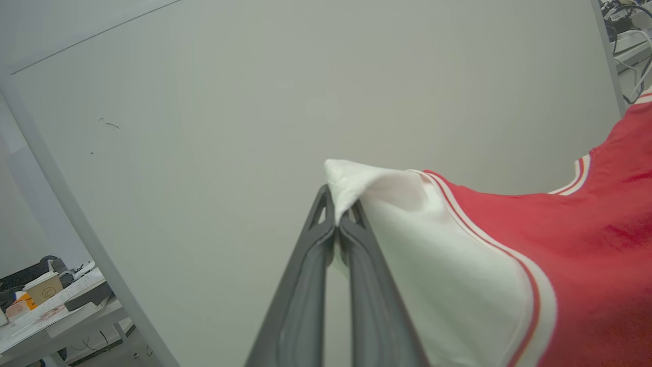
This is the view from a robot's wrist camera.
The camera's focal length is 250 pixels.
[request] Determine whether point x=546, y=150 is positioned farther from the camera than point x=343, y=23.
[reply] Yes
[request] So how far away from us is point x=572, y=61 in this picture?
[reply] The distance between the lens and point x=572, y=61 is 48.3 centimeters.
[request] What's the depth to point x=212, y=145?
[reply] Point x=212, y=145 lies at roughly 43.8 centimeters from the camera.
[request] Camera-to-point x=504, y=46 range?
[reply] Point x=504, y=46 appears at a camera distance of 46.4 centimeters.
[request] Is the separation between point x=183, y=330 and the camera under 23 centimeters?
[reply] No
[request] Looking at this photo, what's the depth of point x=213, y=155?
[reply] Along the camera's viewing axis, point x=213, y=155 is 44.1 centimeters out.
